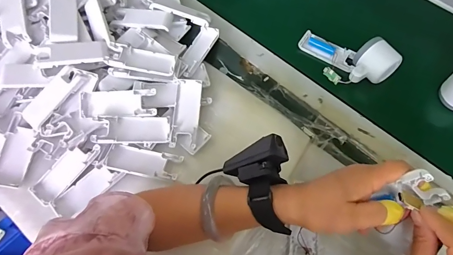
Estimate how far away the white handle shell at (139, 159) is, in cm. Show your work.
Endpoints: (104, 161), (173, 177)
True size ≈ 10.0 cm
Size in pixels = sqrt((173 - 104)^2 + (177 - 161)^2) = 71 px
Focal length ≈ 320 px
Distance from the camera = focal length * true size / size in pixels = 320 * 10.0 / 71 = 45.1 cm
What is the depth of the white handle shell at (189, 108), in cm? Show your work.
Endpoints: (196, 80), (189, 144)
True size ≈ 9.6 cm
Size in pixels = sqrt((196 - 189)^2 + (144 - 80)^2) = 64 px
Distance from the camera = focal length * true size / size in pixels = 320 * 9.6 / 64 = 48.0 cm
